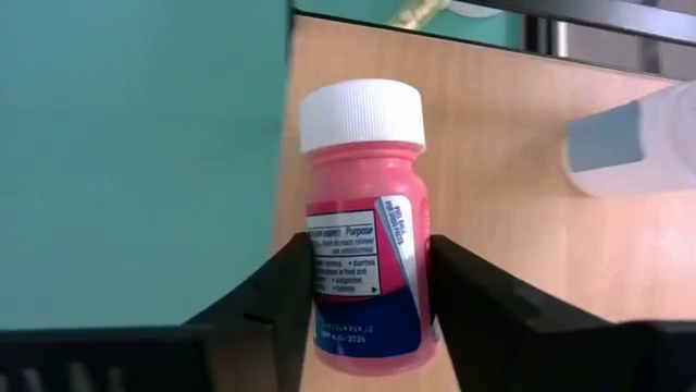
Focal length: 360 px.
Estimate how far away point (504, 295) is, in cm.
6.9
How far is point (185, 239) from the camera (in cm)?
25.7
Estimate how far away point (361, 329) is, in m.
0.086
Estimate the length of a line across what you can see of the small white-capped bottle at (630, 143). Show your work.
Physical size ~ 3.0 cm
Edges: (627, 105), (635, 193)
Apparent size = sqrt((635 - 627)**2 + (193 - 105)**2) = 88 px
